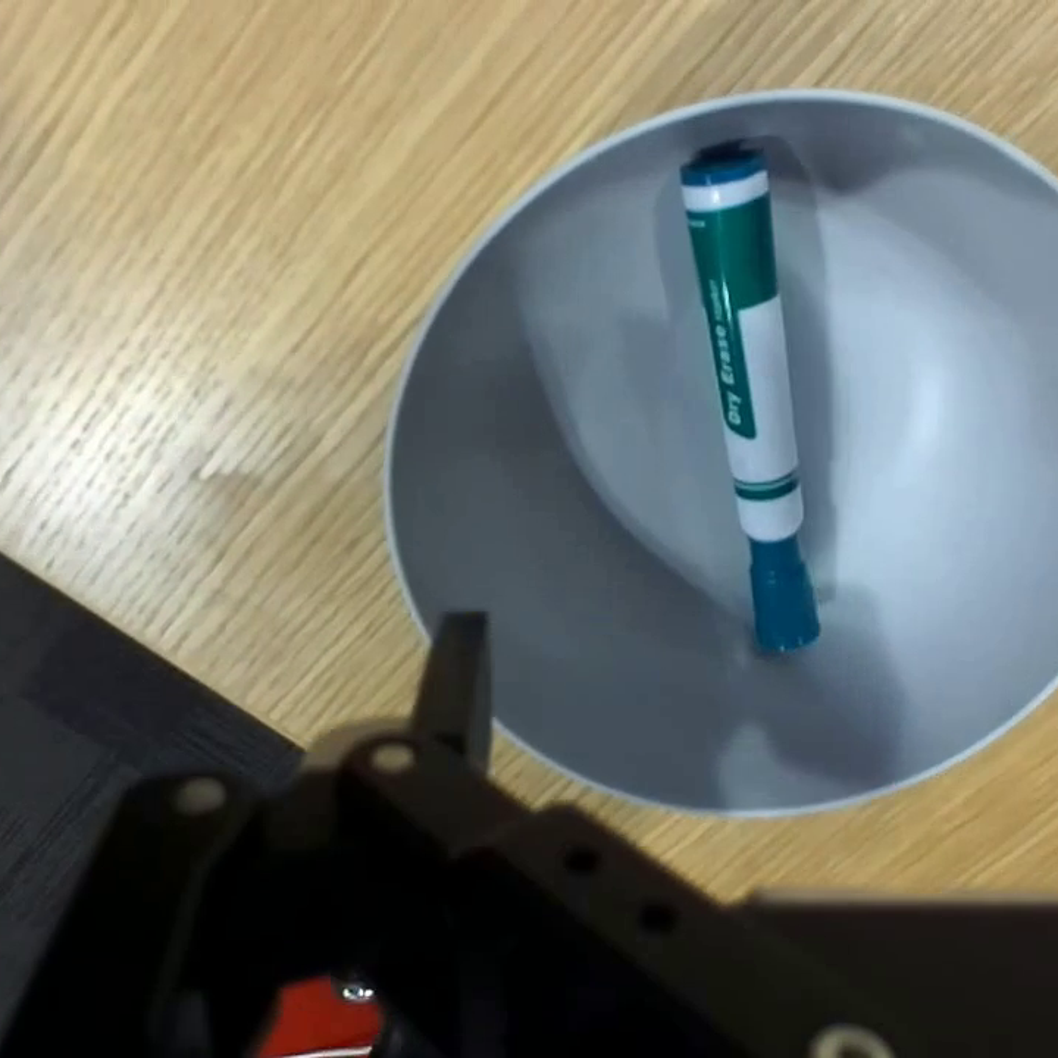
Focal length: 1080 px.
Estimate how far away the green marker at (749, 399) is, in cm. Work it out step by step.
Physical span: about 1.7 cm
Edge pixels: (720, 404), (791, 393)
Span in pixels = sqrt((791 - 720)^2 + (404 - 393)^2) = 72 px
Distance = focal length * physical span / span in pixels = 1080 * 1.7 / 72 = 25.5 cm
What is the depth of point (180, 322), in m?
0.281
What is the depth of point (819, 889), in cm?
37.0
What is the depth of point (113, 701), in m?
1.178
